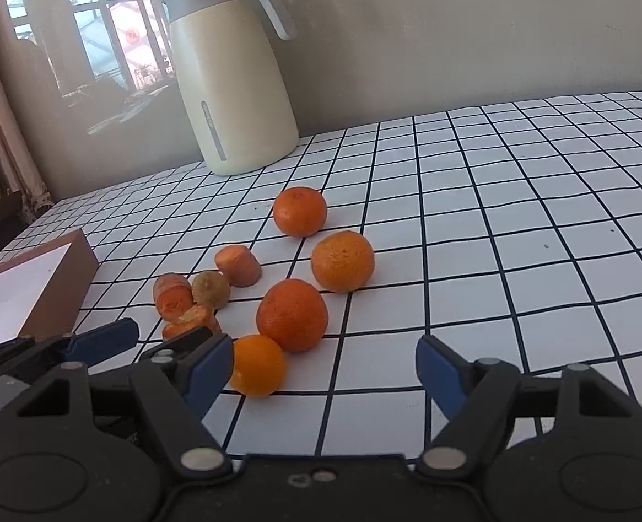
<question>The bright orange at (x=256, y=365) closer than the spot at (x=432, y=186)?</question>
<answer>Yes</answer>
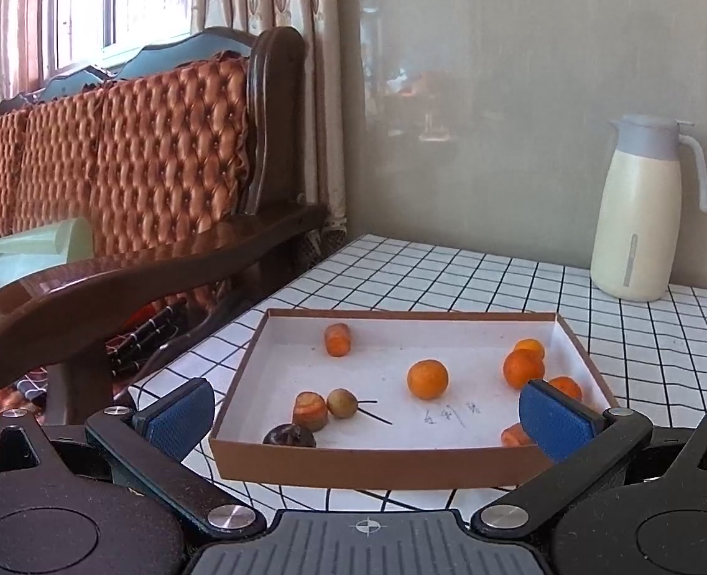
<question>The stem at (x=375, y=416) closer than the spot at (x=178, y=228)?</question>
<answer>Yes</answer>
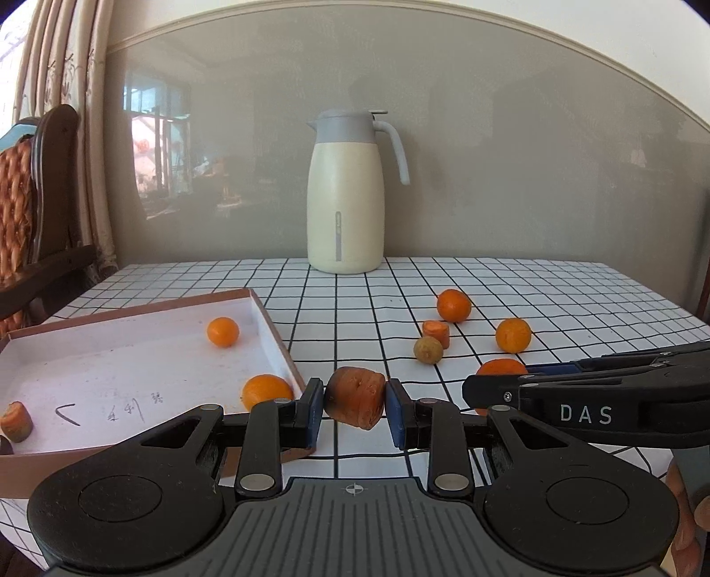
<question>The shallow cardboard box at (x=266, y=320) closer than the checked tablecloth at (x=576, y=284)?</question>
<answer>Yes</answer>
